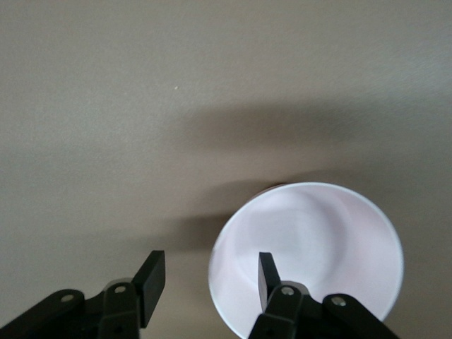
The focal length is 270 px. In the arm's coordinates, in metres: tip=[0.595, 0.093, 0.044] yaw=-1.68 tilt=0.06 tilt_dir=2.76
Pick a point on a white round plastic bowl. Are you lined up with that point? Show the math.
White round plastic bowl: pixel (332, 241)
Spot straight below the gripper: (211, 273)
Gap right in the picture ≈ 0.087 m
Gap up in the picture ≈ 0.004 m
Picture right, in the arm's axes = (cos(yaw), sin(yaw)) = (cos(-1.68), sin(-1.68)) = (-0.109, -0.994)
Picture up, in the arm's axes = (-sin(yaw), cos(yaw)) = (0.994, -0.109)
Move = gap right * picture right + gap up * picture up = 0.087 * (-0.109, -0.994) + 0.004 * (0.994, -0.109) = (-0.006, -0.087) m
Target = tip + move = (0.595, 0.093) + (-0.006, -0.087) = (0.589, 0.006) m
Length of the move = sqrt((-0.006)^2 + (-0.087)^2) = 0.087 m
Lined up (within 0.02 m)? 0.087 >= 0.02, so no
